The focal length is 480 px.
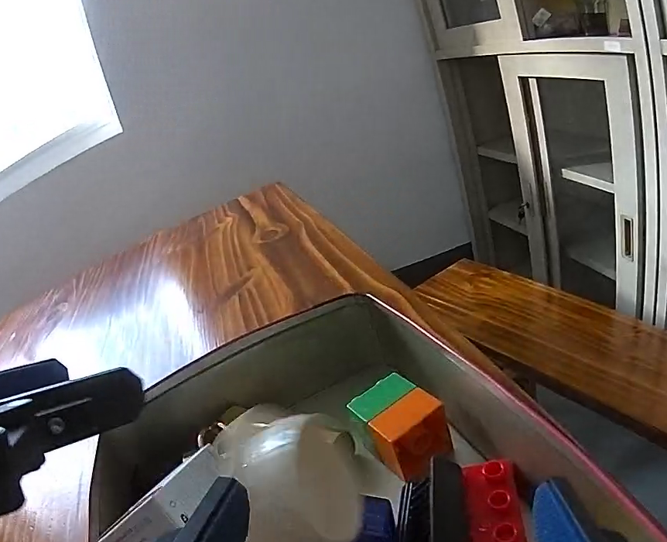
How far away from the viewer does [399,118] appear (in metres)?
1.470

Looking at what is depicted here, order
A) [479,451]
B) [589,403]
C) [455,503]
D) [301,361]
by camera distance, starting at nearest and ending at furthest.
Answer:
[455,503] → [479,451] → [301,361] → [589,403]

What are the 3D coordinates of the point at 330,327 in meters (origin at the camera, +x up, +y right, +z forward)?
(-0.034, -0.002, 0.285)

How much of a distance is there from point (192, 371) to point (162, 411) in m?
0.031

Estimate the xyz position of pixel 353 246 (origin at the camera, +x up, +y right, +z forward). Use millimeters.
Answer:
(26, 20, 504)

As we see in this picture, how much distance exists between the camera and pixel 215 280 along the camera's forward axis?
54.0cm

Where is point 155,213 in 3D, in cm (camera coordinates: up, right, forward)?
(18.8, -53.3, 136.6)

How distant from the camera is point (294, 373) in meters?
0.286

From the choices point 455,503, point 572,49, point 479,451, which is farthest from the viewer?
point 572,49

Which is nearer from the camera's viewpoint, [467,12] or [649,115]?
[649,115]

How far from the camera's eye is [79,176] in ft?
4.152

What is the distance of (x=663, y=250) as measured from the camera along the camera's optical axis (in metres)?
0.803

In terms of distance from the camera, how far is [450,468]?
0.173 m

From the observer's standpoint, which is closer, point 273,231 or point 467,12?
point 273,231

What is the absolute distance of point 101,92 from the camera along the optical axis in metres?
1.280

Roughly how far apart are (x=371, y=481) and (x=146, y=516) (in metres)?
0.113

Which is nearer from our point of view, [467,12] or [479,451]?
[479,451]

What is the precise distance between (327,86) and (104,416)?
1387 millimetres

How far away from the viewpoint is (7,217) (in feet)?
4.026

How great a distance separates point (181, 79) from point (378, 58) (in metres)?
0.589

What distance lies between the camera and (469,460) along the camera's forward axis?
0.213 metres

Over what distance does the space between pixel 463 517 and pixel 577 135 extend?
1204 millimetres

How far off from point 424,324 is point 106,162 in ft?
4.148
